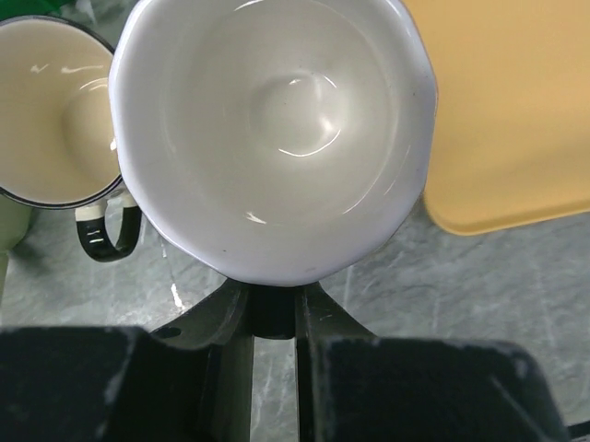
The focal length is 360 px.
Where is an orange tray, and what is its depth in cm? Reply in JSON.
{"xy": [511, 59], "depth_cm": 26.4}
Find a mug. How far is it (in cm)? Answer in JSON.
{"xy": [273, 120], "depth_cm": 10.9}
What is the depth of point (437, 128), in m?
0.27
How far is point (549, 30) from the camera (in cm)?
26.3
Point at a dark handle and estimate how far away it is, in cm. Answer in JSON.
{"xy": [93, 235], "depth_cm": 18.8}
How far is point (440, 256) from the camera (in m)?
0.28
